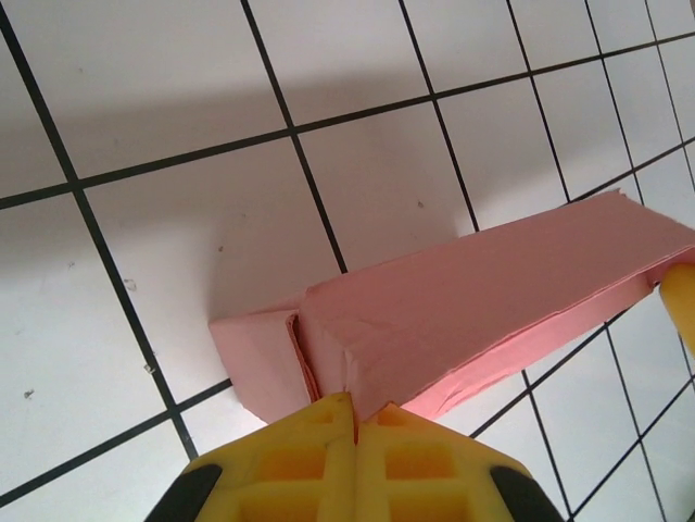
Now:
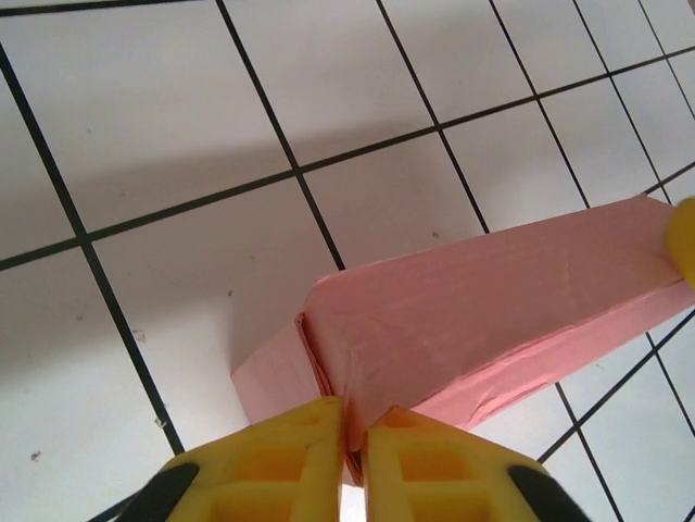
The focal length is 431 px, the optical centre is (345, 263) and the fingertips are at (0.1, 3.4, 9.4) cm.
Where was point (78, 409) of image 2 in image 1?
[70, 352]
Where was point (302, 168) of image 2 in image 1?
[297, 128]
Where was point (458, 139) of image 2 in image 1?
[452, 113]
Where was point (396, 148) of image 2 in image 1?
[391, 115]
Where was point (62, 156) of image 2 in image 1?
[52, 94]
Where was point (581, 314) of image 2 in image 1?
[553, 308]
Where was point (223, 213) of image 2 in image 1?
[217, 167]
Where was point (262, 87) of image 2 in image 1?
[256, 25]
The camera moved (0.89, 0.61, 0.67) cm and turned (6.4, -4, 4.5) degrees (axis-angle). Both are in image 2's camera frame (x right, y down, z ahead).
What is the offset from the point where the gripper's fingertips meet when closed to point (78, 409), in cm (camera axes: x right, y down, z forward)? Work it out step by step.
Match in image 1: (70, 352)
Lens distortion: small
With the camera's turn undone = (70, 352) rotated by (-6.4, 4, -4.5) degrees = (112, 419)
Disparity in x = 112 - 78 = 34 px
Pixels from centre = 112 - 345 = -233 px
Depth = (focal length × move right - pixels from centre × move ahead) / disparity = (431 × 0.89 - (-233) × 0.67) / 34 = (383.59 - (-156.11)) / 34 = 539.7 / 34 = 15.9 cm
Right of the camera ≈ -10.0 cm
Down from the camera ≈ 5.4 cm
From the fingertips = (right, down, depth) - fingertips = (-10.0, 5.4, 15.9) - (0.1, 3.4, 9.4) = (-10.1, 2.0, 6.5) cm
Would the fingertips close on that exact spot? no
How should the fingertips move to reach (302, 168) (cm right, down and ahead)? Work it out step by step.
Match in image 1: (297, 128)
Lens distortion: small
With the camera's turn undone = (297, 128) rotated by (-6.4, 4, -4.5) degrees = (320, 183)
Disparity in x = 320 - 302 = 18 px
Pixels from centre = 320 - 345 = -25 px
Depth = (focal length × move right - pixels from centre × move ahead) / disparity = (431 × 0.89 - (-25) × 0.67) / 18 = (383.59 - (-16.75)) / 18 = 400.34 / 18 = 22.2 cm
Right of the camera = (x - centre x) × depth / focal length = (302 - 345) × 22.2 / 431 = -2.2 cm
Down from the camera = (y - centre y) × depth / focal length = (168 - 263) × 22.2 / 431 = -4.9 cm
From the fingertips = (right, down, depth) - fingertips = (-2.2, -4.9, 22.2) - (0.1, 3.4, 9.4) = (-2.3, -8.3, 12.8) cm
Would the fingertips close on that exact spot? no
